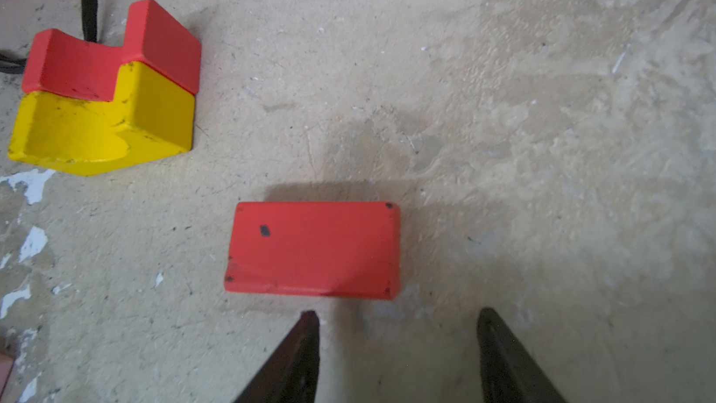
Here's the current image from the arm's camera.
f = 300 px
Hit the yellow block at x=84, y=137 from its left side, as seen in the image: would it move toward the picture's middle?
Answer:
yes
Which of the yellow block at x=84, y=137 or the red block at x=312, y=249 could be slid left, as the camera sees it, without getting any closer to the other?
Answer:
the yellow block
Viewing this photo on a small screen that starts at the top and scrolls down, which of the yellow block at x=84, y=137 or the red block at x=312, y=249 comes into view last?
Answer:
the red block
